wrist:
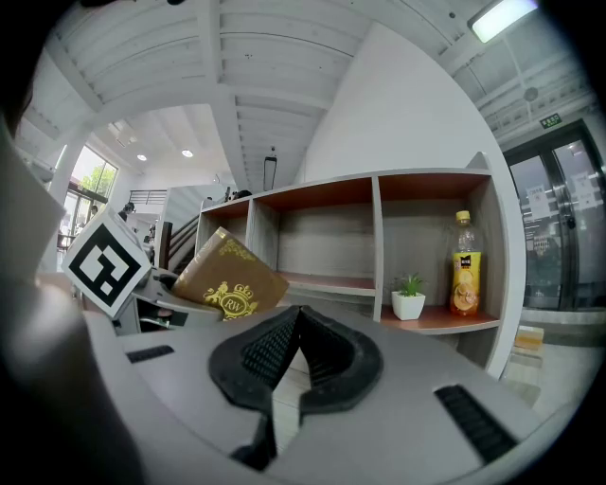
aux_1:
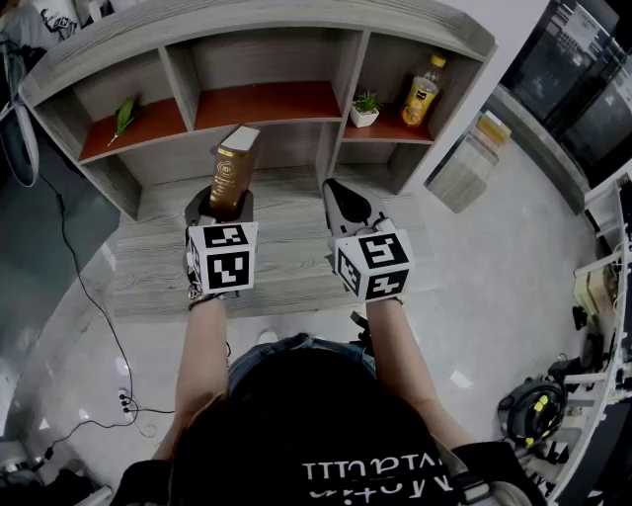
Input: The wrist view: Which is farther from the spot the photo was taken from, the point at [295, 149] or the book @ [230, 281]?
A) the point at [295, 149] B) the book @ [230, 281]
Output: A
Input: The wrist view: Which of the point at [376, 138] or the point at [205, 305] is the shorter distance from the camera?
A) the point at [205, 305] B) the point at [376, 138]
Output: A
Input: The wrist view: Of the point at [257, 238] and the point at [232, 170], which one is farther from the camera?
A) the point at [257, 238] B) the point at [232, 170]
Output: B
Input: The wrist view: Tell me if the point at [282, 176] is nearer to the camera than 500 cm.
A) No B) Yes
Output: B
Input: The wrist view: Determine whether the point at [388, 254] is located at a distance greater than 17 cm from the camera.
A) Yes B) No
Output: A
